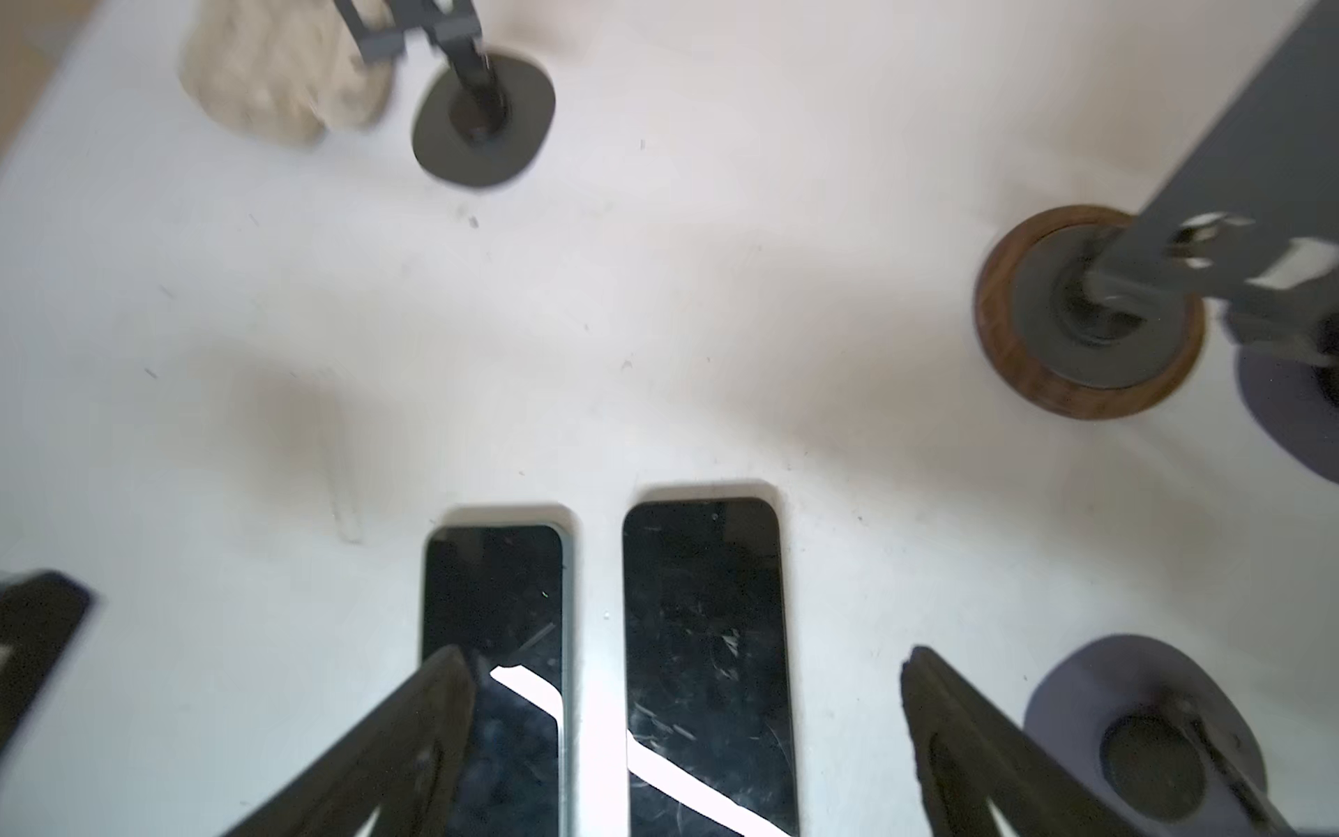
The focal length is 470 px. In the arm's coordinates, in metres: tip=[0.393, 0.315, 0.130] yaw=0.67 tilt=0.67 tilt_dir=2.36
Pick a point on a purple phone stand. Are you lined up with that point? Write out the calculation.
Purple phone stand: pixel (1130, 731)
Going straight down, the gripper lands at: (707, 587)
Gap right in the image ~ 0.165 m
Gap up in the image ~ -0.046 m
Image right, in the arm's axes = (cos(yaw), sin(yaw)) = (cos(0.67), sin(0.67)) = (0.784, 0.621)
Image up, in the arm's axes = (-sin(yaw), cos(yaw)) = (-0.621, 0.784)
Move = gap right * image right + gap up * image up = 0.165 * (0.784, 0.621) + (-0.046) * (-0.621, 0.784) = (0.158, 0.066) m
Target = tip + move = (0.393, 0.315) + (0.158, 0.066) = (0.551, 0.381) m
Length of the move = sqrt(0.158**2 + 0.066**2) = 0.171 m
Lined up (within 0.02 m)? 0.171 >= 0.02, so no
